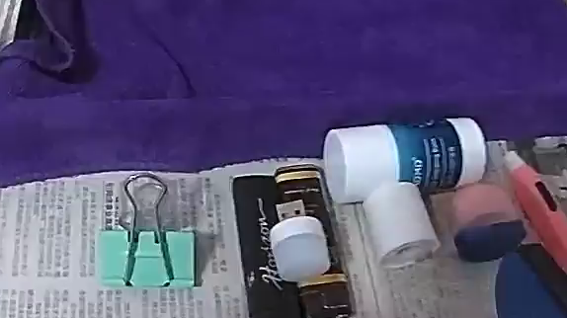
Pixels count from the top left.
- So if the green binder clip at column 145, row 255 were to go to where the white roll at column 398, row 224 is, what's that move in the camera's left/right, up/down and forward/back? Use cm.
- 11.2 cm right, then 1.1 cm up, then 0.7 cm forward
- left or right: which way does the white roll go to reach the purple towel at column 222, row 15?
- left
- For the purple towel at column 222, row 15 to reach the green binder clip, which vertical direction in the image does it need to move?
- down
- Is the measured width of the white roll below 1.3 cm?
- no
